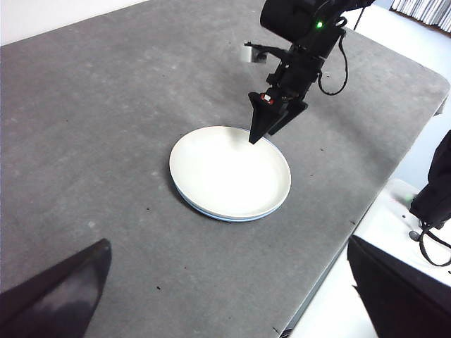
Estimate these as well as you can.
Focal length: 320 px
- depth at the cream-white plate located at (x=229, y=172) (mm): 545
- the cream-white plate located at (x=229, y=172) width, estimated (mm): 200
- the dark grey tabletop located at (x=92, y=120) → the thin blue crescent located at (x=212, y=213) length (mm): 294
